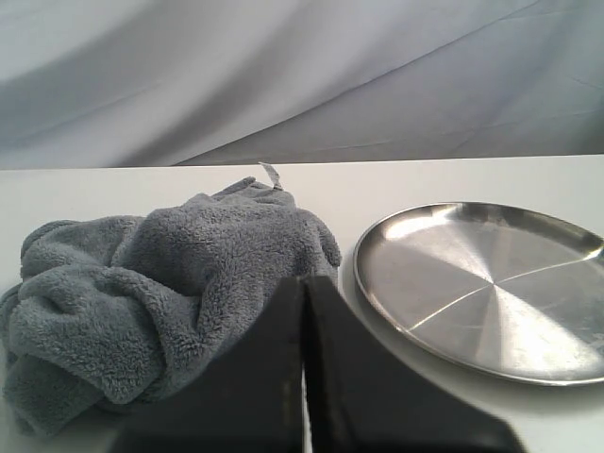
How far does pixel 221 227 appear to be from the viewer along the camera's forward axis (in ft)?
1.06

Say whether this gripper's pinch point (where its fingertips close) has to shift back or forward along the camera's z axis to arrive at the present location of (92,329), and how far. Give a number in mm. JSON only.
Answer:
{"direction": "forward", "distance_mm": 150}

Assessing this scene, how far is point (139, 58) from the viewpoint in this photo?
105.6cm

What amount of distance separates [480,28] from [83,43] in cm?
88.7

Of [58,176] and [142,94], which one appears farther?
[142,94]

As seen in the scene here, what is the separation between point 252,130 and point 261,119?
40mm

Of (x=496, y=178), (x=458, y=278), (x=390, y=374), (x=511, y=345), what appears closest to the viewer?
(x=390, y=374)

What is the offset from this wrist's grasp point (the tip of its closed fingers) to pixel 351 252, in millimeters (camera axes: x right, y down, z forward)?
(52, 18, 371)

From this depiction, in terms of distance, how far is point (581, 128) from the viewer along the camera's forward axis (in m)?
1.20

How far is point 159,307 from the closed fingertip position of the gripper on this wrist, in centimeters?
19.2

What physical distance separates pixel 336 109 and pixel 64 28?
629 mm

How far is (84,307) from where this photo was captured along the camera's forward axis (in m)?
0.28

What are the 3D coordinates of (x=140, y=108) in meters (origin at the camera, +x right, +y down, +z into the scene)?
(-0.385, -0.234, 1.122)

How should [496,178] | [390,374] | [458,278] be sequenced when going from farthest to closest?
[496,178], [458,278], [390,374]

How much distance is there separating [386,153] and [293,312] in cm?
116.2

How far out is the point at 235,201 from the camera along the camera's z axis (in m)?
0.36

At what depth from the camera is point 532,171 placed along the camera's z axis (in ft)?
2.18

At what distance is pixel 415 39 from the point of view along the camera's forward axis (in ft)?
3.51

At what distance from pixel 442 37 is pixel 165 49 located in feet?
2.06

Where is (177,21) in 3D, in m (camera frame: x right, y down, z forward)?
(-0.266, -0.400, 1.018)

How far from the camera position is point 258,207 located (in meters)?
0.35

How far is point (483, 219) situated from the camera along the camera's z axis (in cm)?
53.3

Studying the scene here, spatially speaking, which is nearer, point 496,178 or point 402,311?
point 402,311

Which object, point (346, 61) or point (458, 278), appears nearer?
point (458, 278)

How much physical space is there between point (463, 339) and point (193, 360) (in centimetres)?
21.1

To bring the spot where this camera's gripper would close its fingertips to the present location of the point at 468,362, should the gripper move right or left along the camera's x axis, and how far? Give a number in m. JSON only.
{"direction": "right", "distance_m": 0.120}

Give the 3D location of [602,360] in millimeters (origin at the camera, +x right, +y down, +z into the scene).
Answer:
(223, 114, 347)
